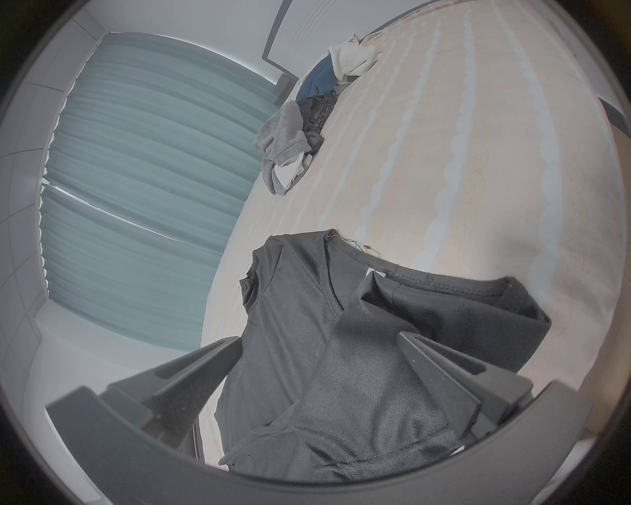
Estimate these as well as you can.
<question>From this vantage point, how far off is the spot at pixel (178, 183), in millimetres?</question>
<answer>1179 mm</answer>
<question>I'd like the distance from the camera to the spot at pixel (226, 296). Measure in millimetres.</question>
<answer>626 mm</answer>
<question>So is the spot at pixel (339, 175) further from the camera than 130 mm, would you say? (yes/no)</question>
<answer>yes</answer>
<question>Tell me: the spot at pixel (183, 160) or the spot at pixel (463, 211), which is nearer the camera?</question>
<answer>the spot at pixel (463, 211)</answer>
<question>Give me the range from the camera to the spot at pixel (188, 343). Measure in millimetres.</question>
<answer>1831 mm</answer>
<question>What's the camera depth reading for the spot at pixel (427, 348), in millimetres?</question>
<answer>65 mm</answer>
